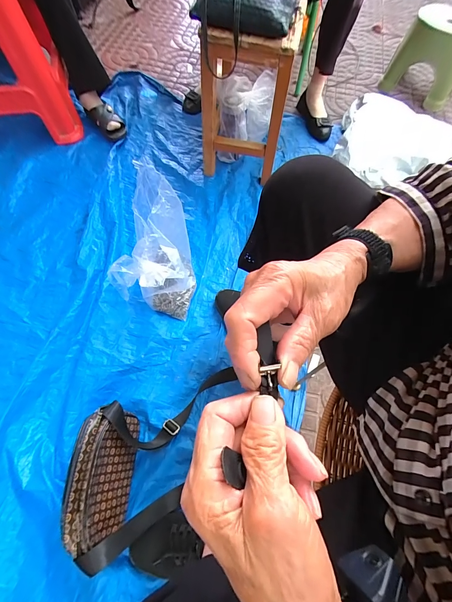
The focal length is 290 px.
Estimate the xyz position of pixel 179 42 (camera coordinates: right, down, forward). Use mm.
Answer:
(-199, -1114, 1240)

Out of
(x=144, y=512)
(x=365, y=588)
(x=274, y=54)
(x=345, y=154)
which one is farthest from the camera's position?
(x=345, y=154)

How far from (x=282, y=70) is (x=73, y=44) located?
663mm

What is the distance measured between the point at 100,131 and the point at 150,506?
1.084 metres

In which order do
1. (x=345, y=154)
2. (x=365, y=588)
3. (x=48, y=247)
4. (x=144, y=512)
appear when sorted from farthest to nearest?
1. (x=345, y=154)
2. (x=48, y=247)
3. (x=144, y=512)
4. (x=365, y=588)

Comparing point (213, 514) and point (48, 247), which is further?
point (48, 247)

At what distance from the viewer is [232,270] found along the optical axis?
81.9 cm

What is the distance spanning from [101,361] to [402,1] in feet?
6.494

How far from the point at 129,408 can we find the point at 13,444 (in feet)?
0.756

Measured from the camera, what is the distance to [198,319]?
2.467ft

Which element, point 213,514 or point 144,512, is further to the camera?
point 144,512

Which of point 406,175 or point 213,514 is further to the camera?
point 406,175

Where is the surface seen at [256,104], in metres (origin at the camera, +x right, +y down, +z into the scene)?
(0.093, -0.594, 0.869)

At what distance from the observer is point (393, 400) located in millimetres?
290

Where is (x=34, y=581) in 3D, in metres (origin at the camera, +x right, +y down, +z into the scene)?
(-0.339, 0.497, 0.511)

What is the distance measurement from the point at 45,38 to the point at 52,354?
3.282 ft

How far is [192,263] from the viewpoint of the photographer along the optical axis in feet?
2.675

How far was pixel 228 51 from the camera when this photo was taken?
0.630 meters

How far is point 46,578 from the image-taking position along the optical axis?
0.513 m

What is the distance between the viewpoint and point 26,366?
0.667 m

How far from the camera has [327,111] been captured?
43.01 inches

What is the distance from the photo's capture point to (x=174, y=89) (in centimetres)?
112.8

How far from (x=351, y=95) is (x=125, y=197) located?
0.985 meters
